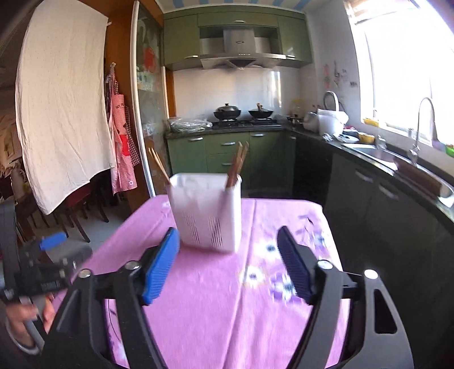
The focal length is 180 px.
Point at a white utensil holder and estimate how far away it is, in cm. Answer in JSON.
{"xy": [207, 210], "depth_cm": 32.2}
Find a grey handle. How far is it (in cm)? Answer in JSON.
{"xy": [360, 174], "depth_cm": 68.6}
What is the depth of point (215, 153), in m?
1.85
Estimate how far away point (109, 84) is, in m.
0.97
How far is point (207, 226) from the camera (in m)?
0.34
